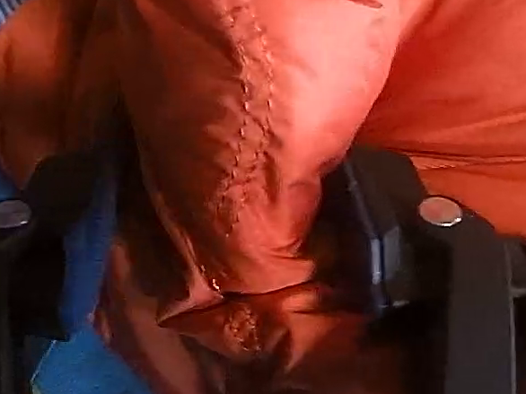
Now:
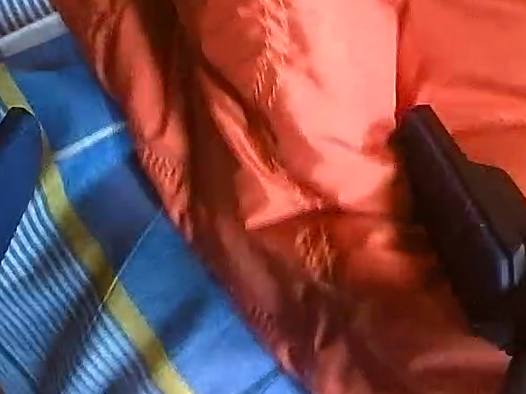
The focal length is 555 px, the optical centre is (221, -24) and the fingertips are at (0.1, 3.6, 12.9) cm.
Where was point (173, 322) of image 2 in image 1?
out of view
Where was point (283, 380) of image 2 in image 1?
out of view
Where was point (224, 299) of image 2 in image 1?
out of view
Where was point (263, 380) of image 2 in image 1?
out of view
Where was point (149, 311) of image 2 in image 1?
out of view
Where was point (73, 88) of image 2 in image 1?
out of view
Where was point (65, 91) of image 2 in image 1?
out of view
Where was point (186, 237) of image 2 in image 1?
[104, 336]
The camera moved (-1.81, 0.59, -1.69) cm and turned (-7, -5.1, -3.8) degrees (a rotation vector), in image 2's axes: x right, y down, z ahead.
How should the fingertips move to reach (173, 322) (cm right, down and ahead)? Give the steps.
In image 1: out of view, so can't triangulate
Estimated depth ≈ 13.3 cm
Right of the camera ≈ -1.3 cm
Down from the camera ≈ 9.7 cm
From the fingertips = (right, down, depth) - fingertips = (-1.3, 9.7, 13.3) - (0.1, 3.6, 12.9) = (-1.4, 6.1, 0.4) cm
Between the fingers? no
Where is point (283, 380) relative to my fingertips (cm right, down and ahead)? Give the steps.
In image 1: out of view, so can't triangulate
Estimated depth ≈ 12.7 cm
Right of the camera ≈ 1.8 cm
Down from the camera ≈ 11.6 cm
From the fingertips = (right, down, depth) - fingertips = (1.8, 11.6, 12.7) - (0.1, 3.6, 12.9) = (1.7, 8.0, -0.2) cm
Between the fingers? no
